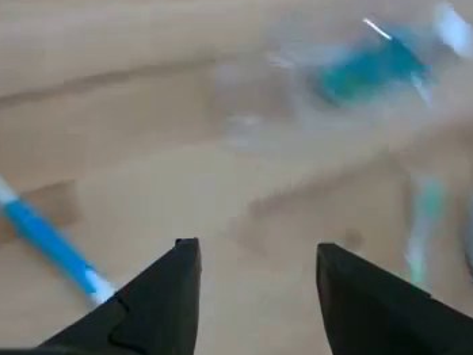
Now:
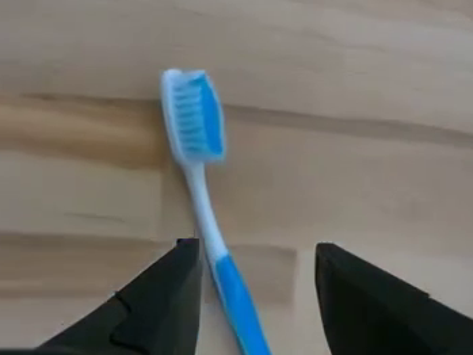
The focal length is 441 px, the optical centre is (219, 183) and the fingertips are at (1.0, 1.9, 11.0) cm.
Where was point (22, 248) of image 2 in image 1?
out of view
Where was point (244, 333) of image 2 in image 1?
[53, 248]
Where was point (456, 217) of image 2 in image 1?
[173, 120]
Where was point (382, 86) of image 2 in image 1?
[81, 55]
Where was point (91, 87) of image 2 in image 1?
out of view
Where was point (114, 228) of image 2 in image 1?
out of view
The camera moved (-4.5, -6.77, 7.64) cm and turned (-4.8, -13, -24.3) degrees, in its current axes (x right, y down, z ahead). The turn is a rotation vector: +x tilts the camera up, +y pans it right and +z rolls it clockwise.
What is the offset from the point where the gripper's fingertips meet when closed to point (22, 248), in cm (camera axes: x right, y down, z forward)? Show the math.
In image 1: out of view, so can't triangulate
Estimated depth: about 14.7 cm
Right of the camera = (x - centre x) * depth / focal length = (22 - 219) * 14.7 / 441 = -6.6 cm
Down from the camera = (y - centre y) * depth / focal length = (248 - 183) * 14.7 / 441 = 2.2 cm
From the fingertips = (right, down, depth) - fingertips = (-6.6, 2.2, 14.7) - (1.0, 1.9, 11.0) = (-7.6, 0.3, 3.7) cm
Between the fingers? no
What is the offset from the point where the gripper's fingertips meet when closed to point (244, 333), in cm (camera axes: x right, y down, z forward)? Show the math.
In image 1: (53, 248)
Lens distortion: small
With the camera's turn undone = (53, 248) rotated by (4.8, 13, 24.3) degrees = (154, 160)
Disparity in y = 160 - 333 = -173 px
Pixels from centre = 160 - 183 = -23 px
Depth = (focal length * move down - pixels from centre * move ahead) / disparity = (441 * (-6.77) - (-23) * 7.64) / (-173) = (-2985.57 - (-175.72)) / (-173) = -2809.85 / (-173) = 16.2 cm
Right of the camera = (x - centre x) * depth / focal length = (244 - 219) * 16.2 / 441 = 0.9 cm
Down from the camera = (y - centre y) * depth / focal length = (333 - 183) * 16.2 / 441 = 5.5 cm
From the fingertips = (right, down, depth) - fingertips = (0.9, 5.5, 16.2) - (1.0, 1.9, 11.0) = (-0.1, 3.6, 5.2) cm
Between the fingers? no
